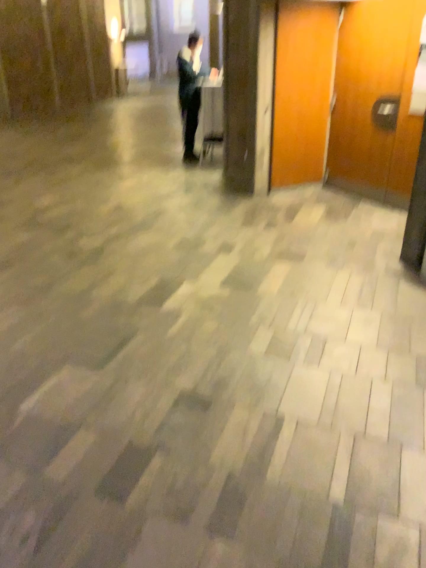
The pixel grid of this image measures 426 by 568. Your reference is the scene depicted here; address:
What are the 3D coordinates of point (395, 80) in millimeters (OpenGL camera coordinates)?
(1901, 2057, -4902)

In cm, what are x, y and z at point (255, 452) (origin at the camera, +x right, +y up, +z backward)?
(20, -80, -217)

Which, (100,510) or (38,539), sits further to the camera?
(100,510)

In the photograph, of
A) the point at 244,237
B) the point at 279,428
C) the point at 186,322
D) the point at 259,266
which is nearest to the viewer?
the point at 279,428

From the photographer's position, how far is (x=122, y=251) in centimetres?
464

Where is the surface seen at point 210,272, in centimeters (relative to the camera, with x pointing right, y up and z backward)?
(-1, 4, -407)

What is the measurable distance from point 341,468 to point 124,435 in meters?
1.02

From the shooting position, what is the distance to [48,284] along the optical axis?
394cm

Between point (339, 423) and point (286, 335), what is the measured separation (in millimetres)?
871

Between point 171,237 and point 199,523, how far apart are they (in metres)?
3.42

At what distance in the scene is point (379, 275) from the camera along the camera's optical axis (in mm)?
4023

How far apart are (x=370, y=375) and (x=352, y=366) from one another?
0.12 m

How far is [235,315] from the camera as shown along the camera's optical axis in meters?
3.39

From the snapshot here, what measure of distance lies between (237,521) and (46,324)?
6.68 feet

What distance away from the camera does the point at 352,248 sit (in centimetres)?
461

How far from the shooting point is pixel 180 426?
2.34 meters

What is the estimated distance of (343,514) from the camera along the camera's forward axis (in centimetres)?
187

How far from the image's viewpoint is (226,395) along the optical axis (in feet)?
8.42

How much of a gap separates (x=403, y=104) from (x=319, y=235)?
1567mm

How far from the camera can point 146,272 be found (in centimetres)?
411

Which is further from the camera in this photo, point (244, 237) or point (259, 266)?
point (244, 237)

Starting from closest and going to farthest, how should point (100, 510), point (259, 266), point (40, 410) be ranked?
point (100, 510), point (40, 410), point (259, 266)
